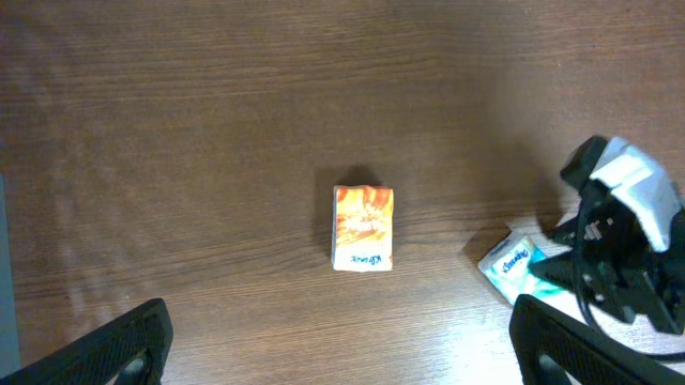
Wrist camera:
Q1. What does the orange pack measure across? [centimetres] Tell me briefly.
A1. Maybe 5.2 centimeters.

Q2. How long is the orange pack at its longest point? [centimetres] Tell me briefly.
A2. It measures roughly 7.5 centimeters.

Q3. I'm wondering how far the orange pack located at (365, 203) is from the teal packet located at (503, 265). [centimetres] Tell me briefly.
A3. It comes to 14.9 centimeters.

